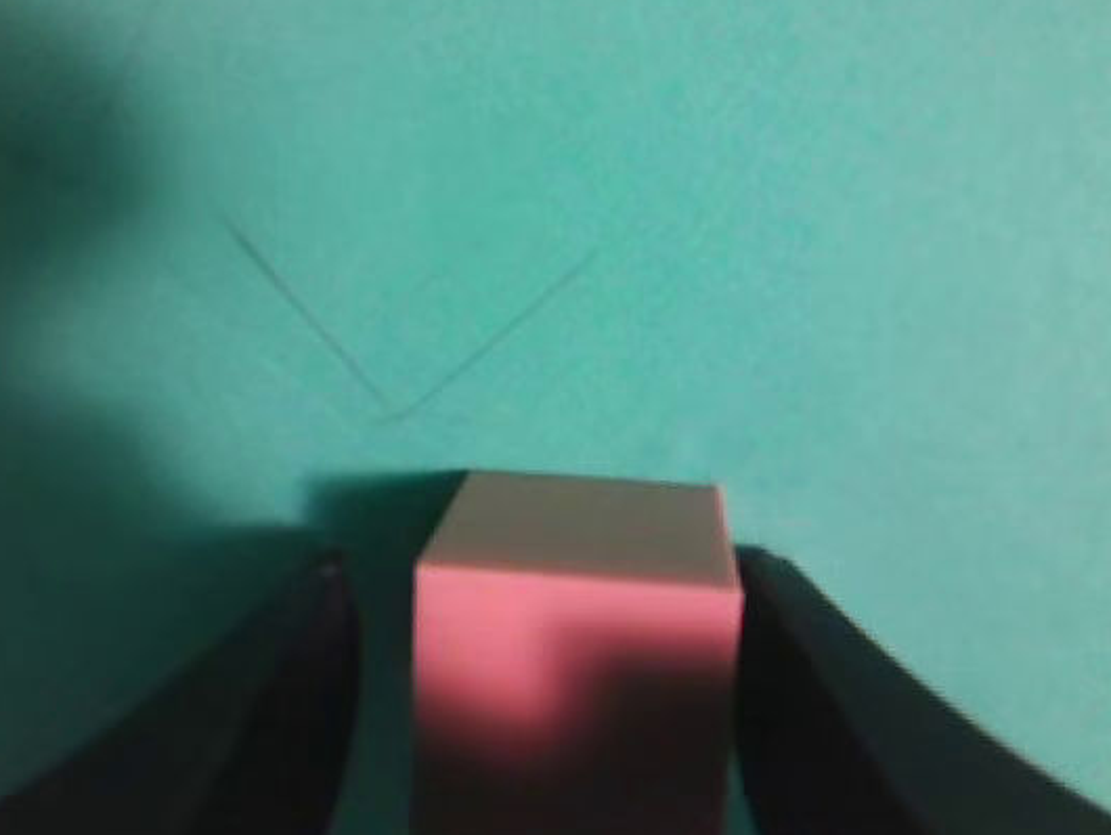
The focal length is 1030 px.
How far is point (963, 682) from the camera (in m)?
0.13
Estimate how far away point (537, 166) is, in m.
0.12
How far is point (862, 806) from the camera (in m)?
0.08
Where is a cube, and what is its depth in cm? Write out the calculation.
Location: (577, 598)
Opposite edges: (414, 658), (732, 679)
Span in pixels = √((732 - 414)² + (679 - 658)²) = 319 px
True span ≈ 2.9 cm
Depth = focal length · true span / span in pixels = 1030 · 2.9 / 319 = 9.4 cm
